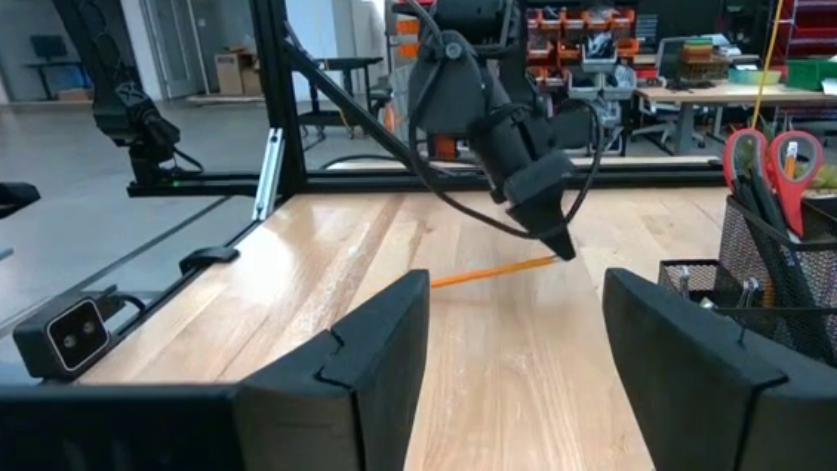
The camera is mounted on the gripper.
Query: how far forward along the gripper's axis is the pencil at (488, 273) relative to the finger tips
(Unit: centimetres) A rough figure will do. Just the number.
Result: 34
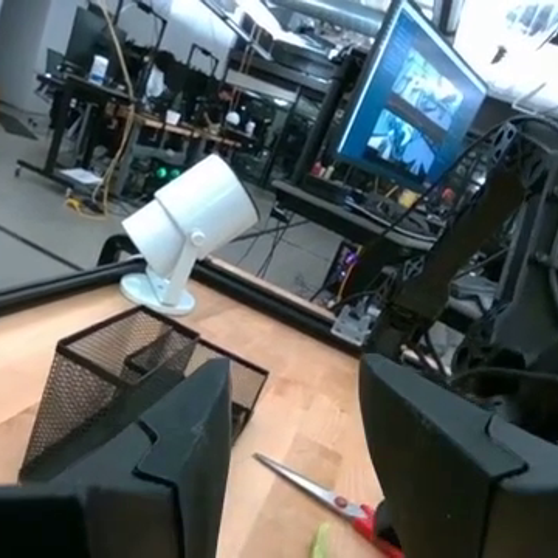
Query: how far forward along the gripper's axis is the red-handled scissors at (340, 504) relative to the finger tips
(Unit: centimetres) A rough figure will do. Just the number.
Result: 22
